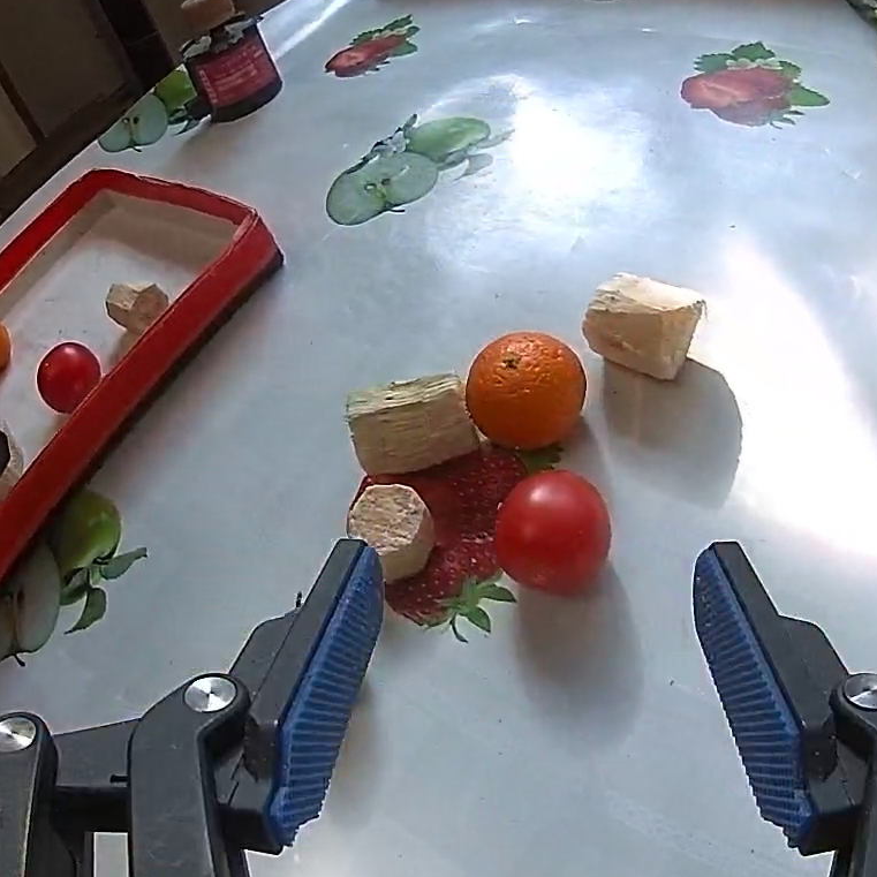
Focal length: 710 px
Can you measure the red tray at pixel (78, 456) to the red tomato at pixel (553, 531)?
As the crow flies, the red tray at pixel (78, 456) to the red tomato at pixel (553, 531) is 20cm.
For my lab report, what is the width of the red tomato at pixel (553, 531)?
Side to side, the width of the red tomato at pixel (553, 531) is about 3cm.
